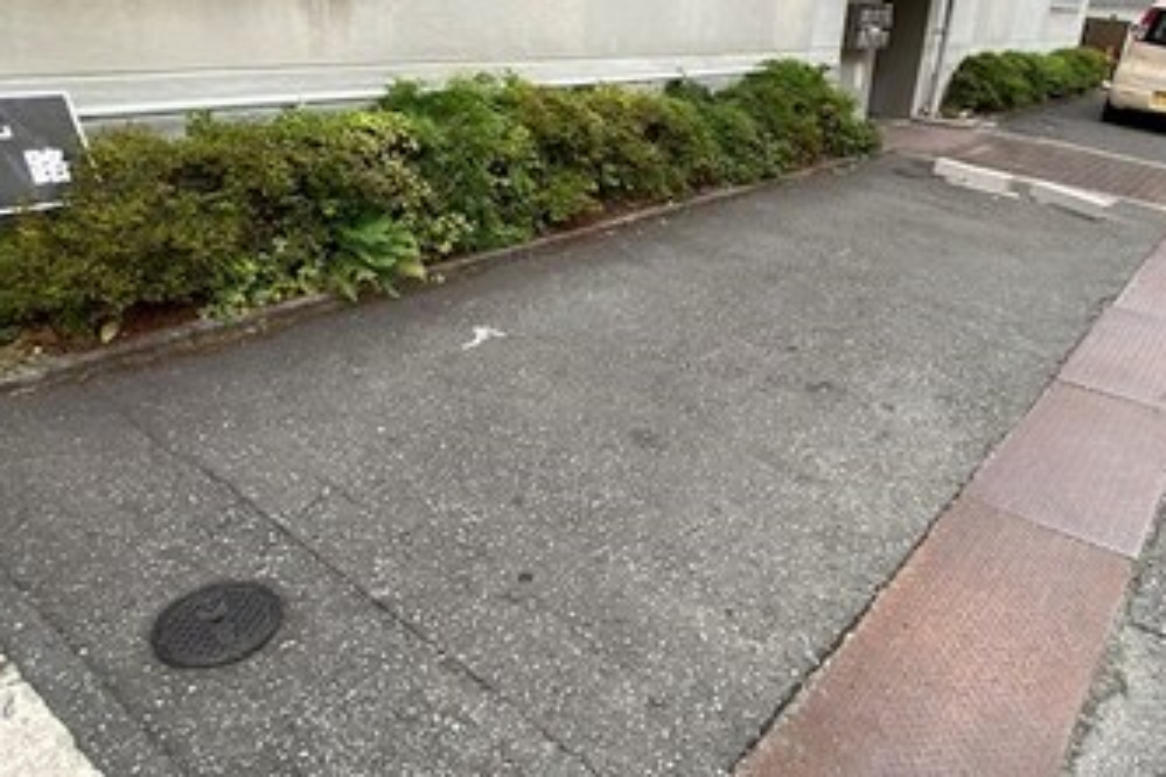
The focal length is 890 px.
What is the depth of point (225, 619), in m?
2.68
